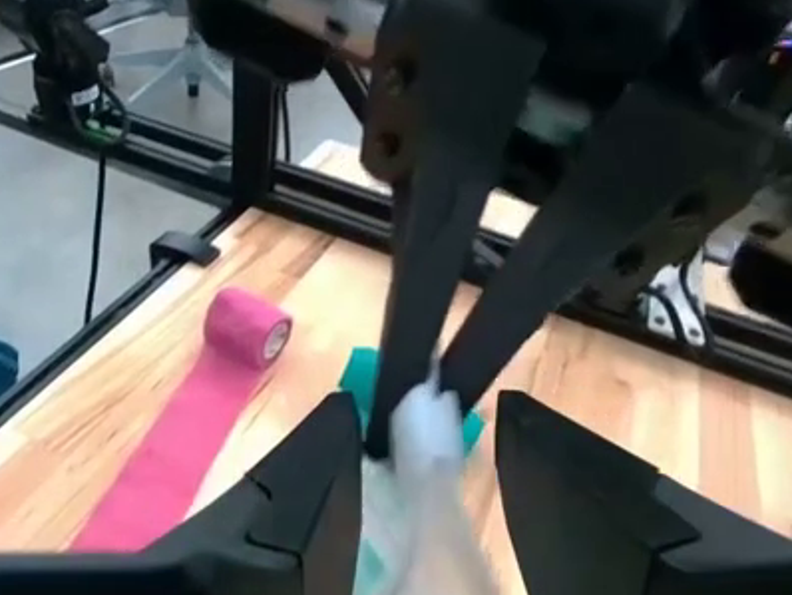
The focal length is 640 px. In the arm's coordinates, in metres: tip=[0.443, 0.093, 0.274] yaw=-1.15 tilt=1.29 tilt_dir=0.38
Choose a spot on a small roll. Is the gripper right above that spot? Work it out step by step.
Small roll: at (245, 323)
Going straight down, the gripper lands at: (426, 427)
Gap right in the image ≈ -0.067 m
Gap up in the image ≈ 0.306 m
Image right, in the arm's axes = (cos(yaw), sin(yaw)) = (cos(-1.15), sin(-1.15)) = (0.408, -0.913)
Image up, in the arm's axes = (-sin(yaw), cos(yaw)) = (0.913, 0.408)
Move = gap right * image right + gap up * image up = -0.067 * (0.408, -0.913) + 0.306 * (0.913, 0.408) = (0.252, 0.186) m
Goal = tip + move = (0.443, 0.093) + (0.252, 0.186) = (0.695, 0.279) m
Length of the move = sqrt(0.252^2 + 0.186^2) = 0.313 m
Lined up (within 0.02 m)? 0.313 >= 0.02, so no
